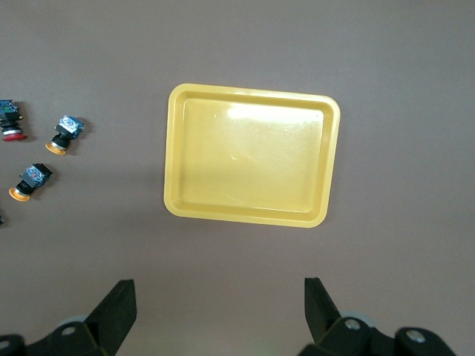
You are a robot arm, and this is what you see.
Let's figure out how wide the yellow tray is. Answer in cm.

33.2 cm

For this image, determine the depth of the yellow tray. Answer in cm.

59.5 cm

